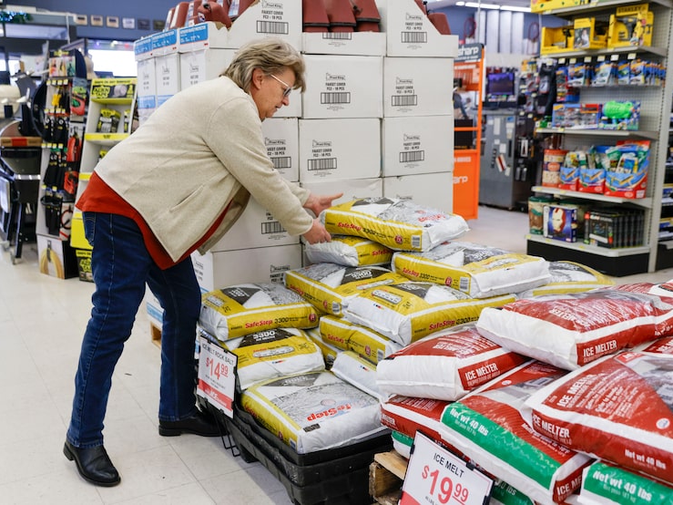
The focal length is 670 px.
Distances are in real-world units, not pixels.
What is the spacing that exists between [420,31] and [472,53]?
5.27m

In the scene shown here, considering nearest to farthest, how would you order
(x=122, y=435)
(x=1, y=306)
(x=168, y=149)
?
(x=168, y=149)
(x=122, y=435)
(x=1, y=306)

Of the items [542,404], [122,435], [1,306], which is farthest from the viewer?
[1,306]

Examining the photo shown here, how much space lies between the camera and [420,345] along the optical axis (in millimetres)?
1943

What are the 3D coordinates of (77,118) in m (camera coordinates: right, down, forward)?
(-2.10, -1.08, 5.47)

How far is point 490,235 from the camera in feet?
23.3

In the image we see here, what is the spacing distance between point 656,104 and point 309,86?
137 inches

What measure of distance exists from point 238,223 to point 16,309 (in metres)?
2.54

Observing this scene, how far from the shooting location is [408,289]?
2403 mm

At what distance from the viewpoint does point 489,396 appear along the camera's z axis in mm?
1661

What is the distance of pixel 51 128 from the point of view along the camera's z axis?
5.74m

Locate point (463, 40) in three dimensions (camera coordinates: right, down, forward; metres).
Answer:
(3.05, -5.06, 16.04)

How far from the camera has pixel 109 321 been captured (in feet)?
7.53

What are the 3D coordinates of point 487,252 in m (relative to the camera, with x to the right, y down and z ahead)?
(0.59, 0.00, 2.63)

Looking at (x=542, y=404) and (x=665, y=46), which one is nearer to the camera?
(x=542, y=404)

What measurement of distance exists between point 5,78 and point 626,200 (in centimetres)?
770

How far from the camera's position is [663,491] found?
4.08 ft

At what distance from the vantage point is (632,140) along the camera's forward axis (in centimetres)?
529

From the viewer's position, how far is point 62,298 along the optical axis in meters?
4.93

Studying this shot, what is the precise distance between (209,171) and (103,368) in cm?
78

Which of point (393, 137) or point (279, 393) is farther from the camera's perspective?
point (393, 137)

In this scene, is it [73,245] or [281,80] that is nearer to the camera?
[281,80]

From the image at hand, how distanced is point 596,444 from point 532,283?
47.4 inches
